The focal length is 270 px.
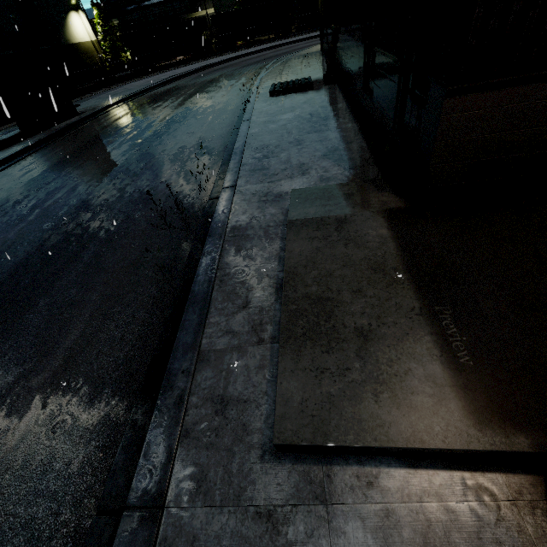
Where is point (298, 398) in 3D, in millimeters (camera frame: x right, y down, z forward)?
(215, 1069, 2336)

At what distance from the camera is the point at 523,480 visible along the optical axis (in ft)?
6.24

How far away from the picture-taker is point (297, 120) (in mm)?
9078

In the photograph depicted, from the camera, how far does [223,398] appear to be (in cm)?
268

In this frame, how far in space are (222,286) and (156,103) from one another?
1988 centimetres

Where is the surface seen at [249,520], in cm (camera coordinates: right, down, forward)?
(-18, 180, 200)

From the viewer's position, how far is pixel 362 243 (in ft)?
12.0

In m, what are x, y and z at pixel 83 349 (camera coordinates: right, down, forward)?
(-2.64, 1.05, 3.80)

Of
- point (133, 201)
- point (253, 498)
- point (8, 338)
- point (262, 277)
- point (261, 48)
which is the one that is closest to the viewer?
point (253, 498)

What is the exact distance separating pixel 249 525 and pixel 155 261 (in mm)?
4206

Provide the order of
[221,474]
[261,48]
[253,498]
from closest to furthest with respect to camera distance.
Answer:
[253,498]
[221,474]
[261,48]

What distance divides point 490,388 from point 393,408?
2.53 feet

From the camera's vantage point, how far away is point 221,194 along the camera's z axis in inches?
234

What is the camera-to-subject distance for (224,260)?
4285mm

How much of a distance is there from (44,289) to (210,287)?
11.5ft

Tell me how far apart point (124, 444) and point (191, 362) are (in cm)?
97

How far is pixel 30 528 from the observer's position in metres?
2.40

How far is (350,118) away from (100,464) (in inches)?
378

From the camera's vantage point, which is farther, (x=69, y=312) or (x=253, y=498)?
(x=69, y=312)

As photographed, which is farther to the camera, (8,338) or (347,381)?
(8,338)

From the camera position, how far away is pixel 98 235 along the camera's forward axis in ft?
20.2

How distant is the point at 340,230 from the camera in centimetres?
396

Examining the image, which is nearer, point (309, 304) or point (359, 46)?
point (309, 304)
